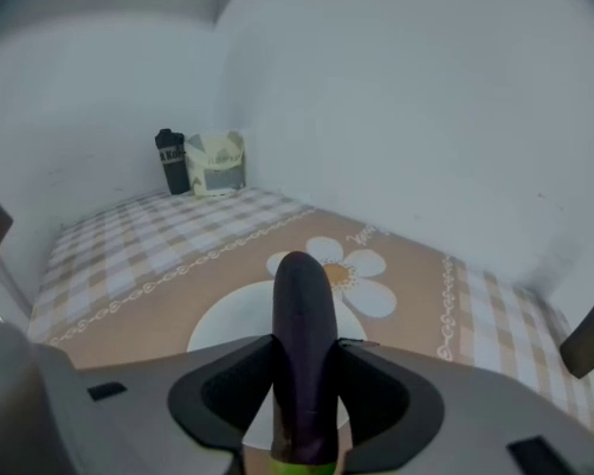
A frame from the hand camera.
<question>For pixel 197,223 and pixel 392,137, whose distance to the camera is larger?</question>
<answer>pixel 197,223</answer>
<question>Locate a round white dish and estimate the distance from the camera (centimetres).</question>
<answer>220,312, 16 centimeters</answer>
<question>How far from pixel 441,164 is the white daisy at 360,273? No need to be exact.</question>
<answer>roughly 26 centimeters</answer>
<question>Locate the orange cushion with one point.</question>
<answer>not in view</answer>
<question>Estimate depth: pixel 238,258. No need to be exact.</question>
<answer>roughly 26 centimeters</answer>
